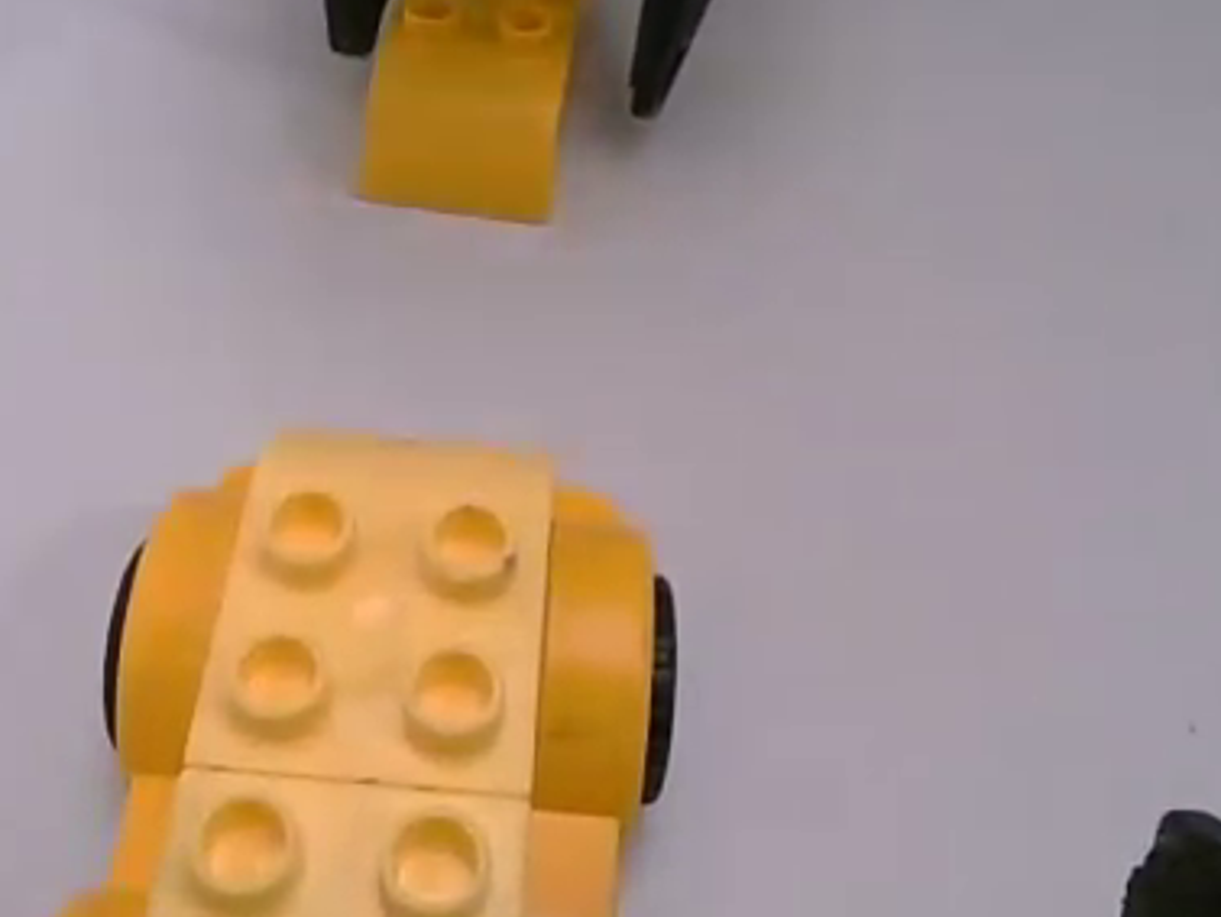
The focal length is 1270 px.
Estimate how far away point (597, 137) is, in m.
0.23
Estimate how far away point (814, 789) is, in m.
0.15
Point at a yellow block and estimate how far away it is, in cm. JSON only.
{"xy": [477, 43], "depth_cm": 20.6}
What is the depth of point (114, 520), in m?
0.17
